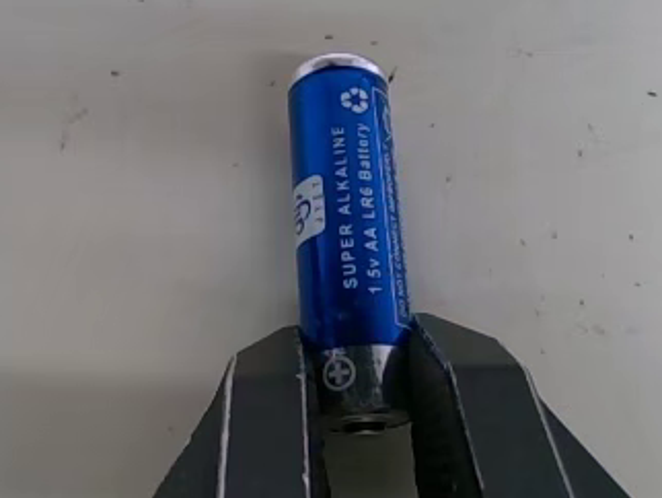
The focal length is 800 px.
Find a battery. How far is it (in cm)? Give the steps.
Position in the image: (354, 315)
Opposite edges: (297, 246), (402, 239)
Apparent size = √((402 − 297)² + (246 − 239)²) = 105 px
Actual size ≈ 1.3 cm
Distance = focal length × actual size ÷ apparent size = 800 × 1.3 ÷ 105 = 9.9 cm
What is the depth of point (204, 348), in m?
0.107
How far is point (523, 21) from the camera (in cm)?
12.3
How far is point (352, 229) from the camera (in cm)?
9.8
